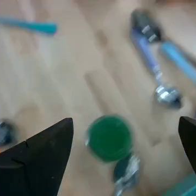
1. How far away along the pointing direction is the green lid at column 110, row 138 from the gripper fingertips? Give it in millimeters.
roughly 48 mm
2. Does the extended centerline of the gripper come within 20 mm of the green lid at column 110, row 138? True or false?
false
